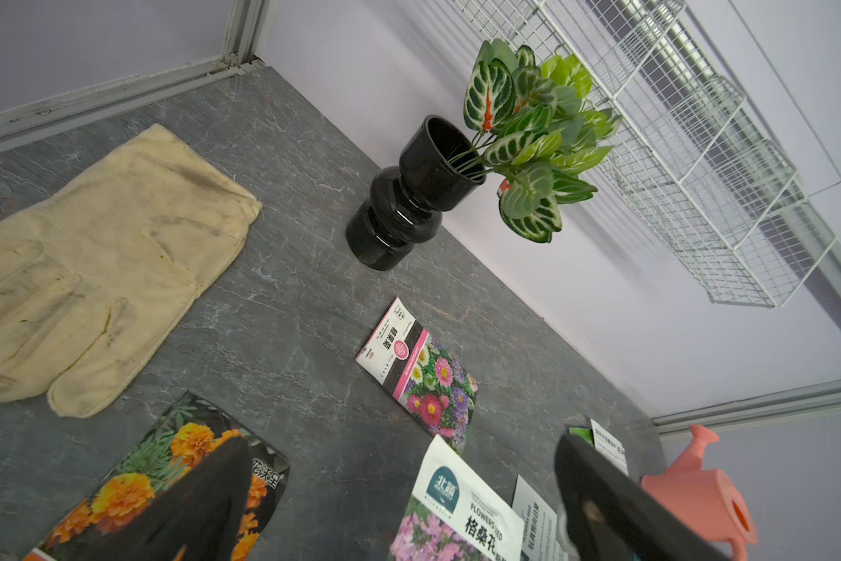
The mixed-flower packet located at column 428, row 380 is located 0.32 m from the end effector's fingertips.
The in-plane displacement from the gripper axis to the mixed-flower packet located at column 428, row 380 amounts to 0.04 m to the right and 0.21 m down.
